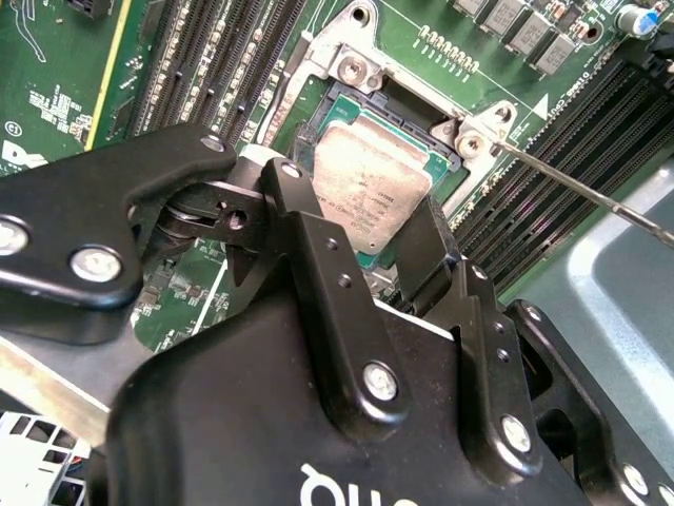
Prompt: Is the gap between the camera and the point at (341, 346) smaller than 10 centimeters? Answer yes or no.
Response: Yes.

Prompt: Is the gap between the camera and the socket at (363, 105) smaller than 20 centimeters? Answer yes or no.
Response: Yes.

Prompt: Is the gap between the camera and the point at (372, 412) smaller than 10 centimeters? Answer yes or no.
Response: Yes.

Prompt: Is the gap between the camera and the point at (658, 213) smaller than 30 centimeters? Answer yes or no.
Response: Yes.

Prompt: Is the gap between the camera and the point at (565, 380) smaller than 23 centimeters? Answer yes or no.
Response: Yes.

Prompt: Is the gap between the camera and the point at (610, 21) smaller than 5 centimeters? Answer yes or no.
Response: No.

